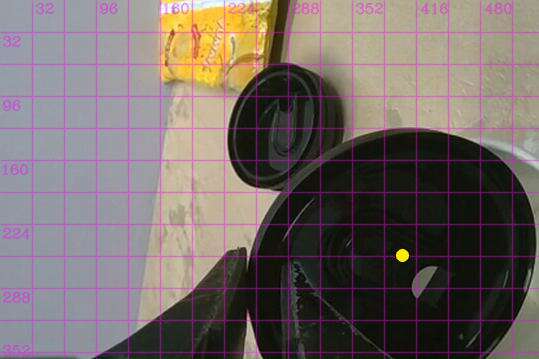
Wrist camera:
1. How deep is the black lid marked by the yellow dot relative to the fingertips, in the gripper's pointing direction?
9 millimeters
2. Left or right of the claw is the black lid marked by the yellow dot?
right
